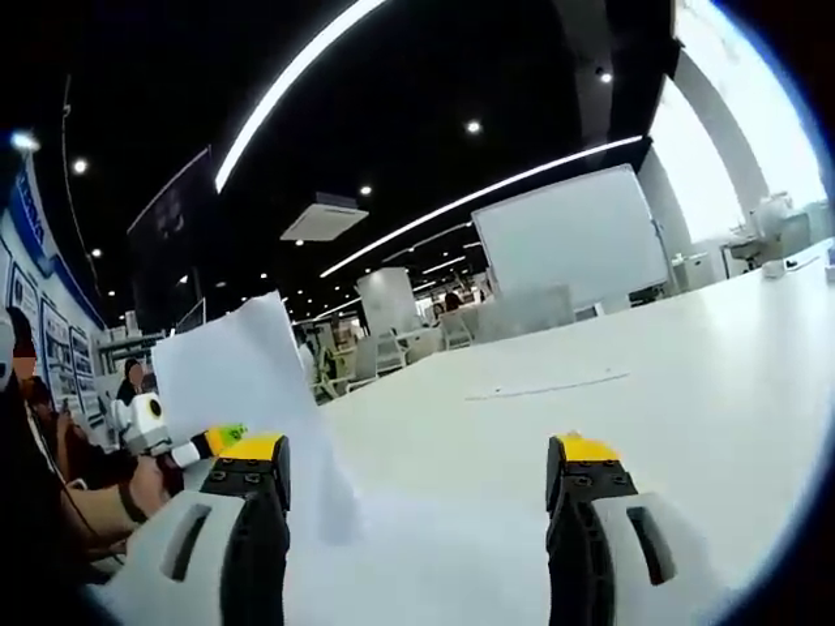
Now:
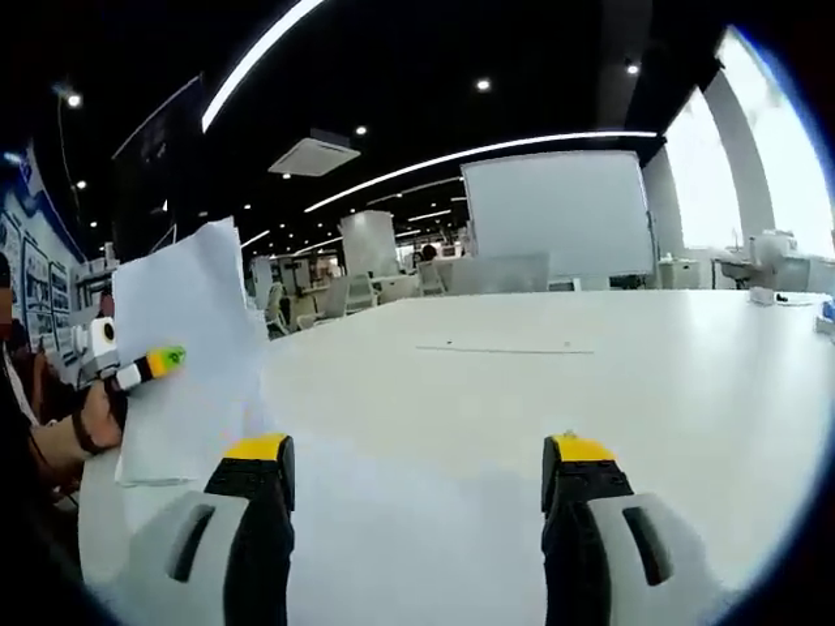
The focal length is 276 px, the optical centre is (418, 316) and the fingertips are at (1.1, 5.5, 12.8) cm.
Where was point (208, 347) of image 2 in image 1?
[268, 421]
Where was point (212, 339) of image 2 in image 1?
[272, 414]
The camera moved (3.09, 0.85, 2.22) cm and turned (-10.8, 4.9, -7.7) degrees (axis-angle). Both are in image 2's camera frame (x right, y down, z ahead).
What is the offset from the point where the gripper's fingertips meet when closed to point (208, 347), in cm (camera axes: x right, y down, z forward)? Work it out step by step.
Same point in image 1: (268, 421)
Lens distortion: too large to triangulate
Depth ≈ 23.8 cm
Right of the camera ≈ -23.2 cm
Down from the camera ≈ 3.4 cm
Offset = (right, down, depth) − fingertips = (-23.2, 3.4, 23.8) − (1.1, 5.5, 12.8) = (-24.3, -2.1, 11.0) cm
Is that point where the fingertips would close? no
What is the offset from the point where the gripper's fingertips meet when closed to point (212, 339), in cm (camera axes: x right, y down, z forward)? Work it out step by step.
Same point in image 1: (272, 414)
Lens distortion: too large to triangulate
Depth ≈ 24.2 cm
Right of the camera ≈ -22.9 cm
Down from the camera ≈ 2.6 cm
Offset = (right, down, depth) − fingertips = (-22.9, 2.6, 24.2) − (1.1, 5.5, 12.8) = (-24.0, -2.9, 11.4) cm
Is that point where the fingertips would close? no
